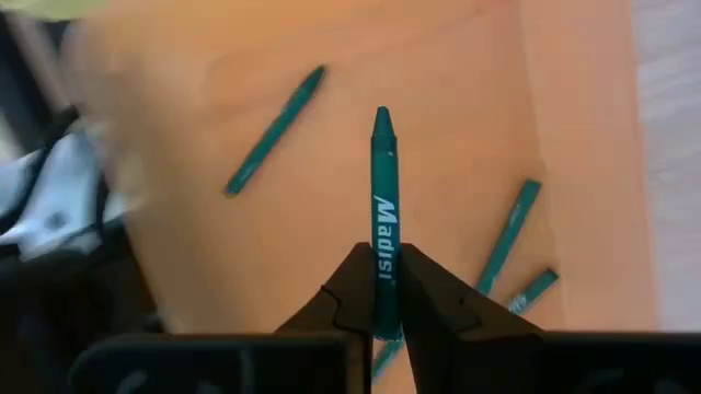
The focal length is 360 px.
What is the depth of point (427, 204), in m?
0.18
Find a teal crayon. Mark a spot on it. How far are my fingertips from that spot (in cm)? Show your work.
Where the fingertips would meet: at (386, 262), depth ≈ 11.0 cm
Teal crayon: at (302, 94), depth ≈ 17.8 cm
Forward = object depth - fingertip depth = 17.8 - 11.0 = 6.8 cm
Right of the fingertips ≈ -3.5 cm
Down from the fingertips ≈ -7.2 cm
Straight-line distance = √(forward² + right² + down²) = √(6.8² + (-3.5)² + (-7.2)²) = 10.5 cm
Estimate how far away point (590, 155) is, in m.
0.16
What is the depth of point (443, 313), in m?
0.07
